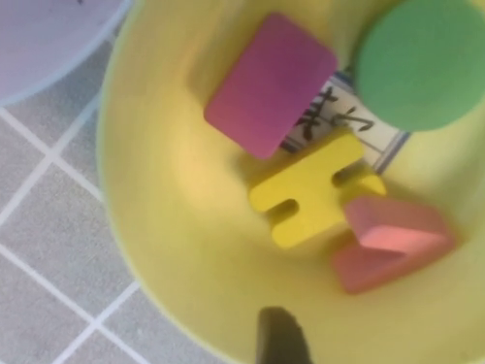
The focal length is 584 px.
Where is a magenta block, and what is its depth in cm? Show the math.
Pixel: (270, 81)
Edges: (236, 61), (303, 111)
Span in the image = sqrt((303 - 236)^2 + (111 - 61)^2) = 84 px
Real span: about 2.3 cm
Distance from the camera = focal length * real span / span in the image = 584 * 2.3 / 84 = 16.0 cm
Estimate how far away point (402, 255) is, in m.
0.169
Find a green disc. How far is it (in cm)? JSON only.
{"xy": [420, 63], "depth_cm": 15.2}
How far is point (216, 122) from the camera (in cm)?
16.2
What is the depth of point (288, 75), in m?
0.156
